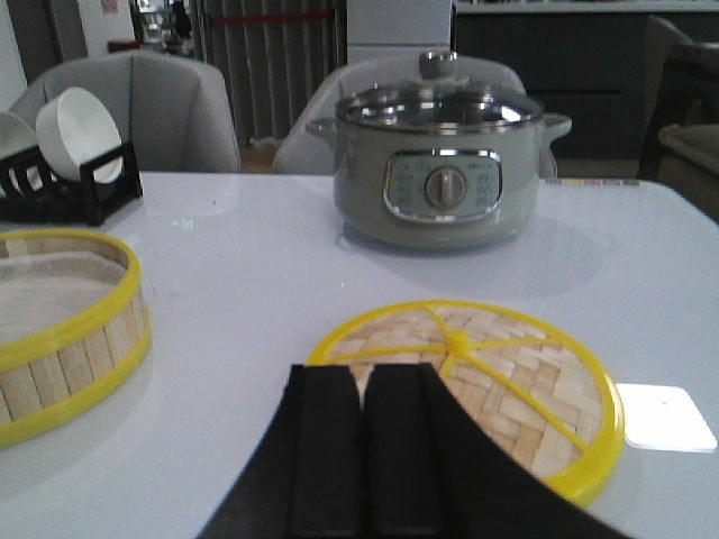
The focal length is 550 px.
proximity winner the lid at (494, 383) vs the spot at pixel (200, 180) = lid at (494, 383)
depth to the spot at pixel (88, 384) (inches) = 15.2
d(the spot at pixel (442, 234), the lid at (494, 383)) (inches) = 9.6
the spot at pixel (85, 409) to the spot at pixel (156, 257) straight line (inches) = 10.0
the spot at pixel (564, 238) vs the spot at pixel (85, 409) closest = spot at pixel (85, 409)
